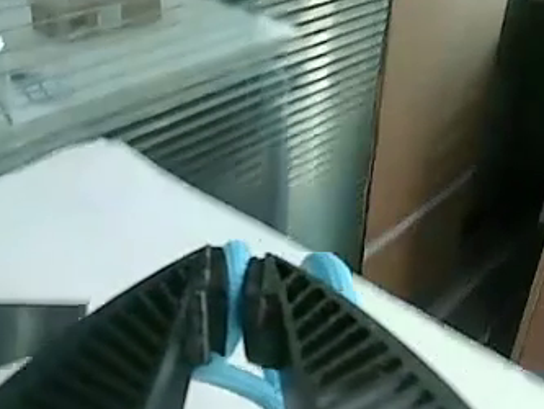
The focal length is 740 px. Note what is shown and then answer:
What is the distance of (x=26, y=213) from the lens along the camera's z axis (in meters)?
0.747

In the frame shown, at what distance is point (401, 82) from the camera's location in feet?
4.232

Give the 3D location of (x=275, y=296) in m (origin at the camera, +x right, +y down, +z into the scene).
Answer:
(0.001, 0.015, 0.122)

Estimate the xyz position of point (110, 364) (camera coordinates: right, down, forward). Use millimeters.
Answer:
(-22, 22, 103)

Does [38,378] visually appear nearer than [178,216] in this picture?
Yes

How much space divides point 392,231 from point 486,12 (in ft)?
1.508

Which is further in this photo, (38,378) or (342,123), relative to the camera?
(342,123)

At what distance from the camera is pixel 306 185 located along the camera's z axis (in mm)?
1279

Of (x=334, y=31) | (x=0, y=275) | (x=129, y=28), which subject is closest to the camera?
(x=0, y=275)

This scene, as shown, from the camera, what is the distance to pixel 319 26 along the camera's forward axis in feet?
3.728

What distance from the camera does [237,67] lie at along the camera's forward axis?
1044 mm

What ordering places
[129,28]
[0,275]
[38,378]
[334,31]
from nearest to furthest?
1. [38,378]
2. [0,275]
3. [129,28]
4. [334,31]

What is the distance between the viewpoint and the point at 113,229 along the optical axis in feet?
2.385

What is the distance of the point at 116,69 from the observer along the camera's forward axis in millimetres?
895

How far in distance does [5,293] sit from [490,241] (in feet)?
4.741

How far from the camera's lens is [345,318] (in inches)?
4.53

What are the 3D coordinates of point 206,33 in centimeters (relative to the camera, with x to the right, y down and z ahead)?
(-8.7, -22.8, 97.4)

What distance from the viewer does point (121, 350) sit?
0.106 metres

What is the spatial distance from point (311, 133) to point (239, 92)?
206 millimetres

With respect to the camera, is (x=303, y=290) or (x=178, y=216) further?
(x=178, y=216)

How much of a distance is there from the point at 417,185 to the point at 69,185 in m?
0.856

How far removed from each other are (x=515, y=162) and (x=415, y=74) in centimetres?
60.1

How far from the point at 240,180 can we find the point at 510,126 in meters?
0.825
